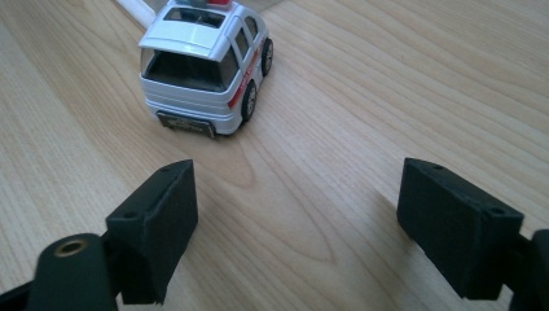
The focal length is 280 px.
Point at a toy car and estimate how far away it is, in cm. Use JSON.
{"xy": [205, 43], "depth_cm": 9.2}
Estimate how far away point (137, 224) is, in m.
0.059
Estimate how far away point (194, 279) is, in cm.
9.3
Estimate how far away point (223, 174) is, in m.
0.112
